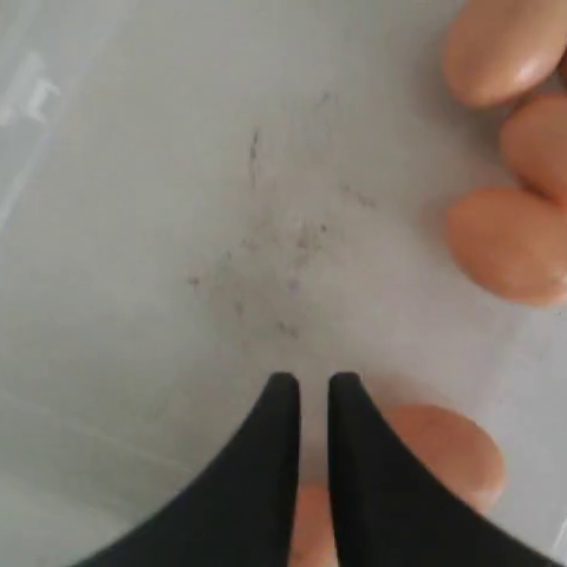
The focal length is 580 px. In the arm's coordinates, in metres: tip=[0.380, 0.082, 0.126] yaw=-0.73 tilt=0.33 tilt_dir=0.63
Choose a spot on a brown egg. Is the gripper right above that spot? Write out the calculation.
Brown egg: at (515, 242)
Spot straight below the gripper: (294, 324)
Offset right in the image ≈ 0.079 m
Offset up in the image ≈ 0.037 m
Image right, in the arm's axes = (cos(yaw), sin(yaw)) = (cos(-0.73), sin(-0.73)) = (0.745, -0.667)
Image up, in the arm's axes = (-sin(yaw), cos(yaw)) = (0.667, 0.745)
Move = offset right * image right + offset up * image up = 0.079 * (0.745, -0.667) + 0.037 * (0.667, 0.745) = (0.084, -0.025) m
Target = tip + move = (0.380, 0.082) + (0.084, -0.025) = (0.464, 0.057) m
Distance to move = sqrt(0.084^2 + (-0.025)^2) = 0.088 m
Lined up (within 0.02 m)? 0.088 >= 0.02, so no
